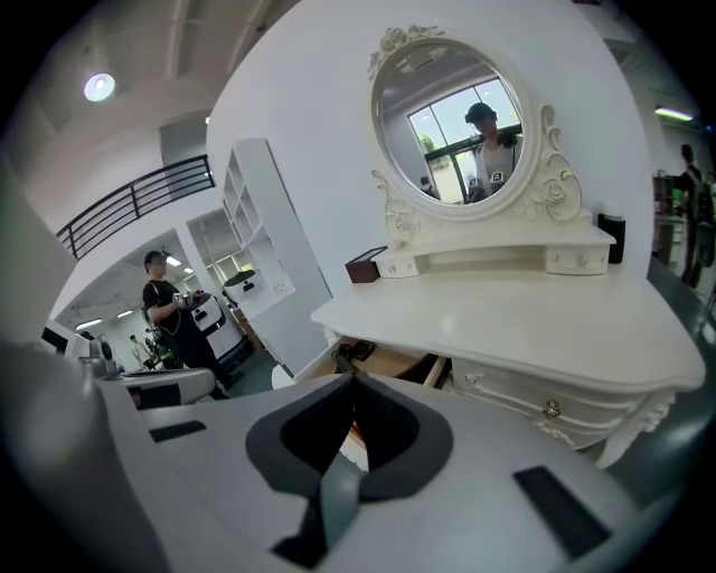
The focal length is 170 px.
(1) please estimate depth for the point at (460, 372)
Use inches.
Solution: Around 11.2 in
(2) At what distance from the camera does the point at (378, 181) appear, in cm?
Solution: Around 58.2 cm
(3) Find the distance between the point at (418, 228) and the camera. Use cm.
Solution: Around 58.7 cm
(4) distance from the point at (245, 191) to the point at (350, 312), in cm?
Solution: Around 118.6 cm
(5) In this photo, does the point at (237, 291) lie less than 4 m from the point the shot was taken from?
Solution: Yes
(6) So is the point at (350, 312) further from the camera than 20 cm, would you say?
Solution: Yes
